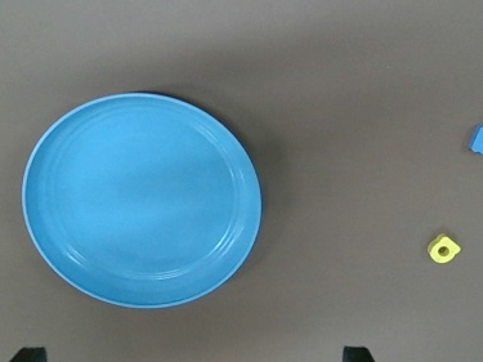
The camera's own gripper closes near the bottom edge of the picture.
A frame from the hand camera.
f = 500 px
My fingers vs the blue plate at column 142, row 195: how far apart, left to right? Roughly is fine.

left by 64 mm

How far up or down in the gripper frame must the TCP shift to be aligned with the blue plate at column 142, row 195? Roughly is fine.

up by 16 mm

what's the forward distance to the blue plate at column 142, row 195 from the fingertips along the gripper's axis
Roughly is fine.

269 mm

